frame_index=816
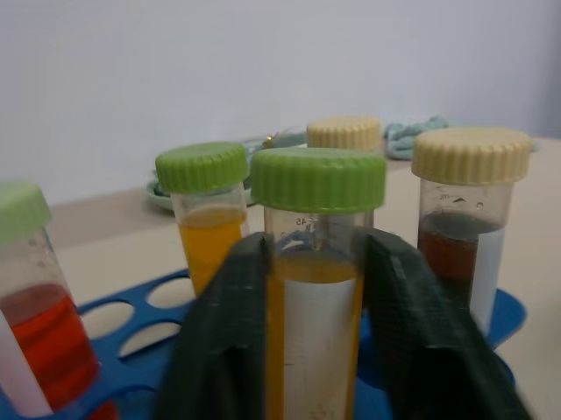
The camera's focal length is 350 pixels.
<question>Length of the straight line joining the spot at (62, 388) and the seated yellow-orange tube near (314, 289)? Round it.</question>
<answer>10 cm</answer>
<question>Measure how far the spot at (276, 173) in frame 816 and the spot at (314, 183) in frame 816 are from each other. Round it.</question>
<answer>1 cm</answer>
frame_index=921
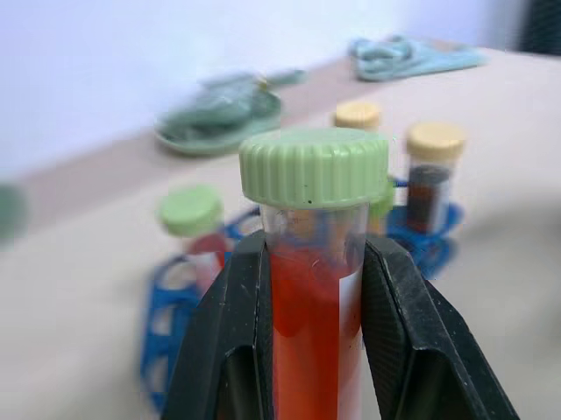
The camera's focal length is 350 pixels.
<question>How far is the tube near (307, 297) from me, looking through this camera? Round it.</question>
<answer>8 cm</answer>
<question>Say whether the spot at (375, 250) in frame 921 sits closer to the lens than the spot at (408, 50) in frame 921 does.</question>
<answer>yes</answer>
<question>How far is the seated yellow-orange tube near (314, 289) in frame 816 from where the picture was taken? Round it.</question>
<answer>9 cm</answer>
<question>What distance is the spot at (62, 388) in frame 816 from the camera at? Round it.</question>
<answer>12 cm</answer>
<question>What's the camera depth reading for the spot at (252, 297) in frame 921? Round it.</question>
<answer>7 cm</answer>
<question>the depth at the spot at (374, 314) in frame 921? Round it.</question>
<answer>8 cm</answer>
